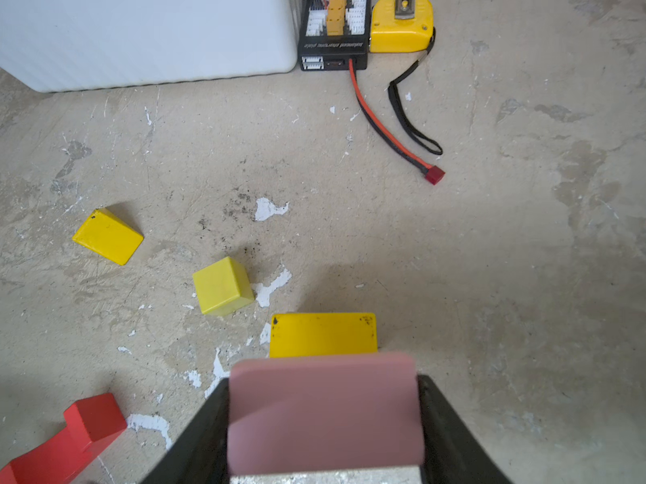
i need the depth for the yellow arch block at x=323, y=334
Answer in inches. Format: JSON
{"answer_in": 5.8}

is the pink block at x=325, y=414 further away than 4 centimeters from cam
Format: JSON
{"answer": true}

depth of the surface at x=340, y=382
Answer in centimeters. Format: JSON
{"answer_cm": 9.1}

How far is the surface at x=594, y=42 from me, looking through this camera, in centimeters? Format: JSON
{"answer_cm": 25.0}

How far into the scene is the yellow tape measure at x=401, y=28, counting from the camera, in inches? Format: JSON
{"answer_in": 9.9}

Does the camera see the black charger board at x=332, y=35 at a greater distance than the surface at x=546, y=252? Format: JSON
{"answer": true}

